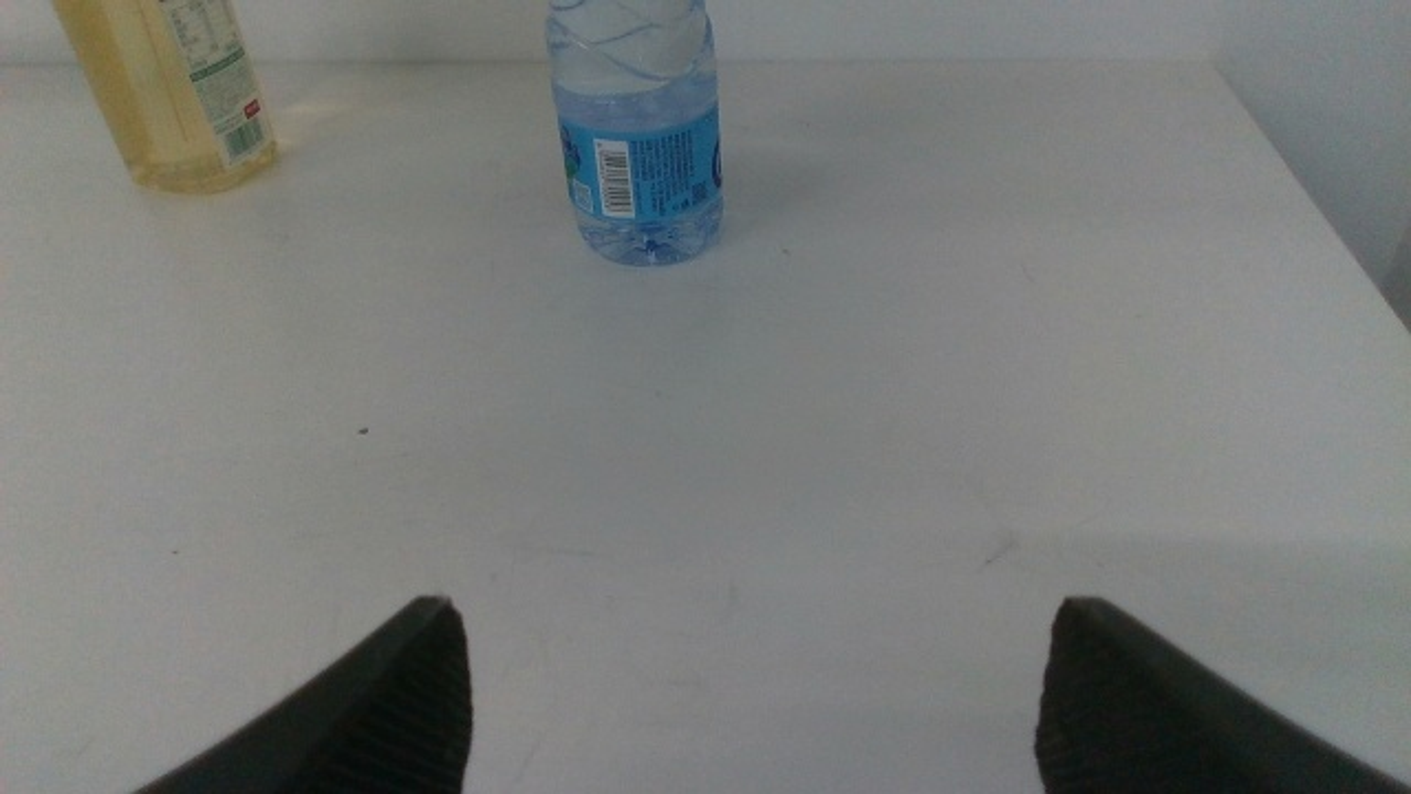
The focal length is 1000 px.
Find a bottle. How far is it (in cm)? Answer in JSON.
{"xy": [629, 45], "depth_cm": 36.5}
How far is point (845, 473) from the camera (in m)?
0.315
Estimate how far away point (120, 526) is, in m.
0.313
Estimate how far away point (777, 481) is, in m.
0.314
